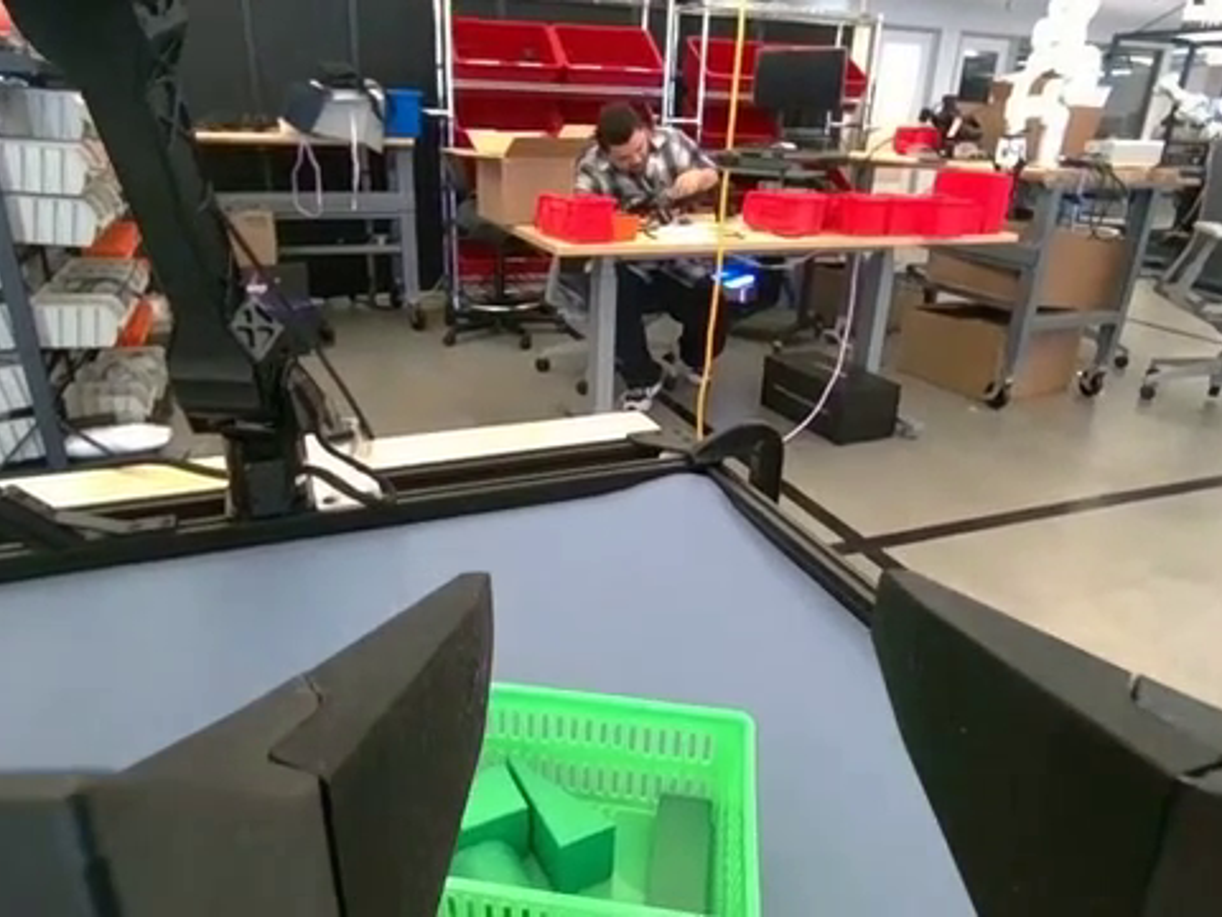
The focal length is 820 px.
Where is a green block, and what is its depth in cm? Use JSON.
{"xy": [576, 831], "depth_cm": 33.8}
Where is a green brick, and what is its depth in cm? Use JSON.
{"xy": [495, 806], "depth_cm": 35.0}
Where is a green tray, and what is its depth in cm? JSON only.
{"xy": [627, 750], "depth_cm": 38.2}
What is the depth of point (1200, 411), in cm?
342.4
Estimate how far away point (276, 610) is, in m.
0.535
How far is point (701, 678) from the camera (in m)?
0.483
